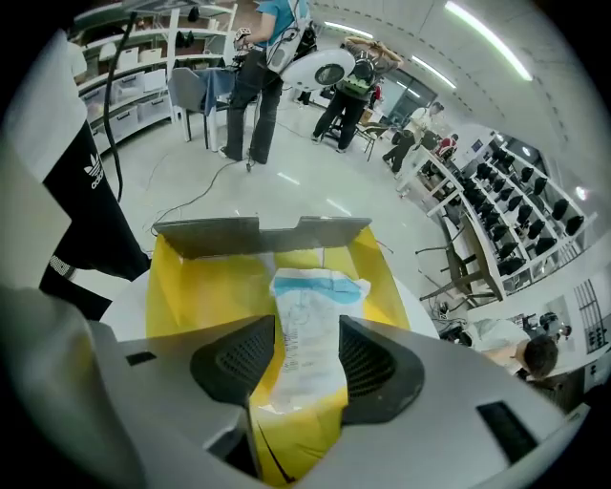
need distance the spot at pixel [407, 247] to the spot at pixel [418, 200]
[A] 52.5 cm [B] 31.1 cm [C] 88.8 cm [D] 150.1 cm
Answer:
[D]
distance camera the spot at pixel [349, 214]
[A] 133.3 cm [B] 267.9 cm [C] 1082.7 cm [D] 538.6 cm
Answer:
[A]
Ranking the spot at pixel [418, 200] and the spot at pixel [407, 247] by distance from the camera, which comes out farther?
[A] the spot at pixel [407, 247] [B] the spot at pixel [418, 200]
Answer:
[B]
